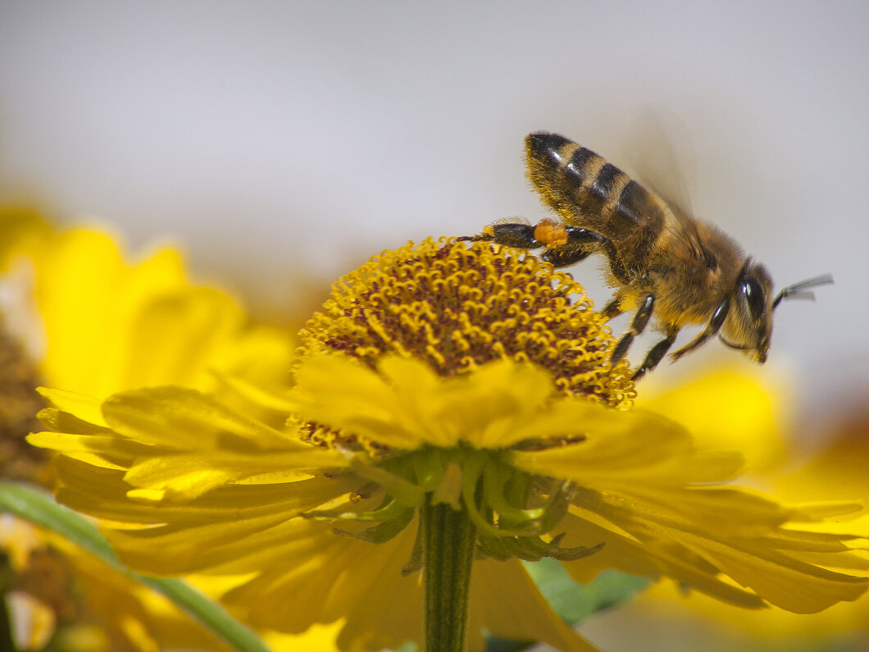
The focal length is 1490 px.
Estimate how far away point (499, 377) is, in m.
0.046
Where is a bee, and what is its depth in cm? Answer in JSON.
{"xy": [645, 253], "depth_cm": 7.0}
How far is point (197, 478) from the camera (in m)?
0.050
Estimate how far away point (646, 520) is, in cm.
5.3
